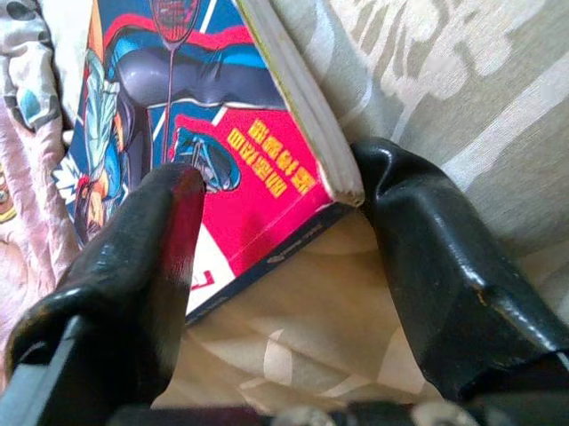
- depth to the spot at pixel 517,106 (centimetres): 7
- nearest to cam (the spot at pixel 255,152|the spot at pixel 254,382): spot at pixel 255,152
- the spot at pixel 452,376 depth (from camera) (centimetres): 6
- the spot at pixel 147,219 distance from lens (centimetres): 6
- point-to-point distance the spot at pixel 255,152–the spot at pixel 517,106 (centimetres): 6
